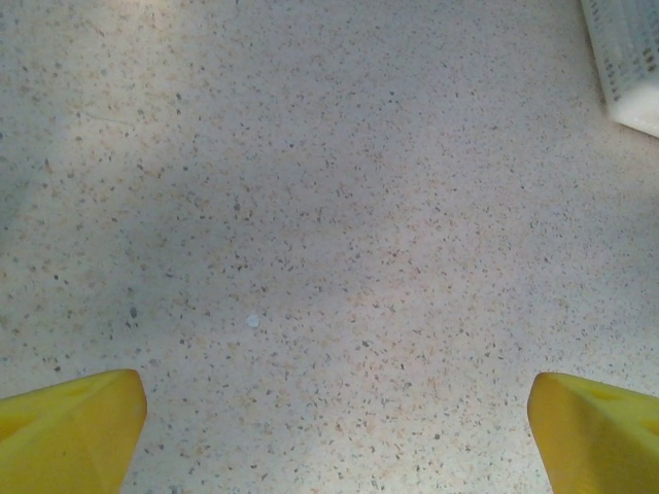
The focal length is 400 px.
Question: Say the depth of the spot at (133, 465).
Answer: 18.9 cm

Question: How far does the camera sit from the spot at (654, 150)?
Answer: 46.1 cm

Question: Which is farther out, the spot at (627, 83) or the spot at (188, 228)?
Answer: The spot at (627, 83)

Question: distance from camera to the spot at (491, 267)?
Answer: 31.1 cm

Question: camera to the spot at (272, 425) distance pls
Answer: 21.8 cm

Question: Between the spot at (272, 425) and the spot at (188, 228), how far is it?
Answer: 12.1 cm

